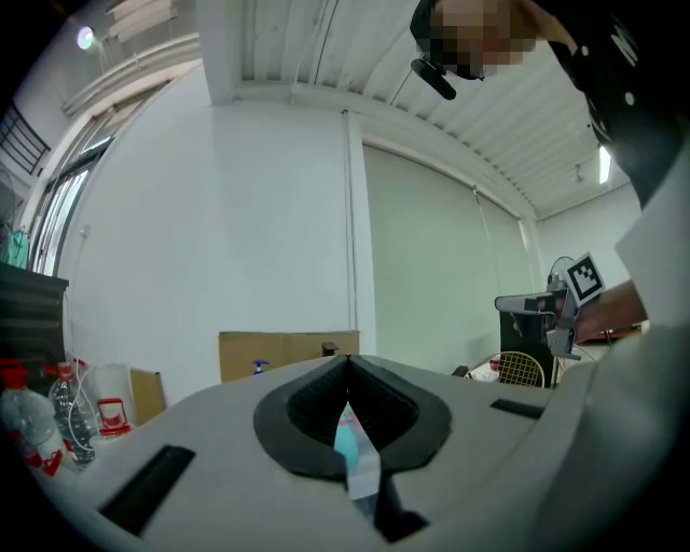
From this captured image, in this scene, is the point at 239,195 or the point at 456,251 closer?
the point at 239,195

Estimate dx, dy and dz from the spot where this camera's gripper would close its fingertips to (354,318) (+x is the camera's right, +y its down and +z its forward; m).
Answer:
(0.040, 0.159, 0.650)

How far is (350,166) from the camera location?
3.063 ft

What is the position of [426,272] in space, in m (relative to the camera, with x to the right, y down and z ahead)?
(0.643, -0.017, 1.191)

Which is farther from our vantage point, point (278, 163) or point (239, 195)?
point (278, 163)

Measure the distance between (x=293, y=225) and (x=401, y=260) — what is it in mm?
777

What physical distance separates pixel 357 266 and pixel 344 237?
0.573 feet

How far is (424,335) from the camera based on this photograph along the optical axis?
1.080 metres

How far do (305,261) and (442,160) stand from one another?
6.351ft

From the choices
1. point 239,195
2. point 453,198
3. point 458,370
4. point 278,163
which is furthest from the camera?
point 453,198

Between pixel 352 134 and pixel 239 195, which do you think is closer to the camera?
pixel 239 195

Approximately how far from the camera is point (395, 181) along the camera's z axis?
1.300 m

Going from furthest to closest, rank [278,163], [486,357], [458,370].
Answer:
[486,357], [458,370], [278,163]

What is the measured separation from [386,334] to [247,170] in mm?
1305

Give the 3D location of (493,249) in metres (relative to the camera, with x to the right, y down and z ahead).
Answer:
(1.895, -0.316, 1.628)

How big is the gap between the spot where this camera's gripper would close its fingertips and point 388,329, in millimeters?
993

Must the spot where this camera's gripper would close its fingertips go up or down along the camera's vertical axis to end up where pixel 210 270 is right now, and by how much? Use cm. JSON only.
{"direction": "up", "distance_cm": 7.3}

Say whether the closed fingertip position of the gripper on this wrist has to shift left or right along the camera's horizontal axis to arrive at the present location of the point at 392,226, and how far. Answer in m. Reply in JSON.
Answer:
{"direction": "right", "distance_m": 0.362}

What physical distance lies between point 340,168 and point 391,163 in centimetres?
74.1

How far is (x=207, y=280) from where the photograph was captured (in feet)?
1.994

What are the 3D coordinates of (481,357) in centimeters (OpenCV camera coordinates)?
(137.6, 83.5, 123.8)

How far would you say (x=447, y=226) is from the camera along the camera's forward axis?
1.392 meters

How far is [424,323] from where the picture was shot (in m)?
1.099

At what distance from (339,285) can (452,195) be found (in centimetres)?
174.7

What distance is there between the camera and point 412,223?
4.092ft

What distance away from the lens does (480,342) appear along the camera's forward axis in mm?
1263

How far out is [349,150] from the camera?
3.180 feet
